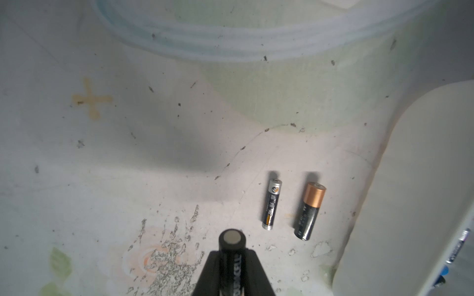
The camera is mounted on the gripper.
Q1. Please report the distance between the fingertips and the black battery at pixel <232, 240>. [centimeters] Answer in JSON.
A1. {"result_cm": 1.7}

